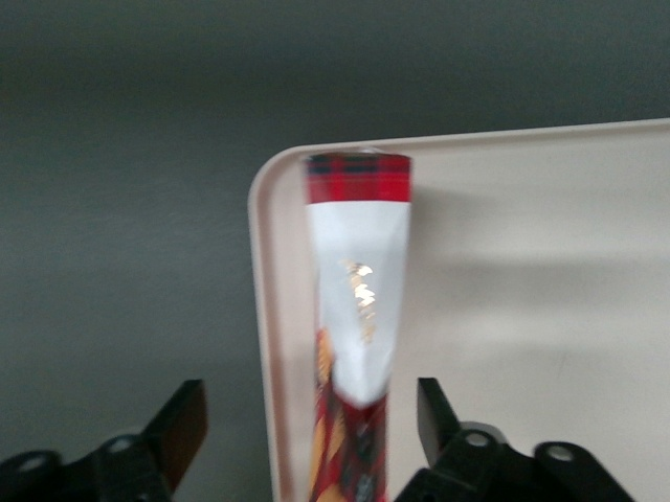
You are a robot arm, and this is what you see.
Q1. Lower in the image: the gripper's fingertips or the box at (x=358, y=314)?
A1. the gripper's fingertips

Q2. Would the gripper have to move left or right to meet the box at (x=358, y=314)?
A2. right

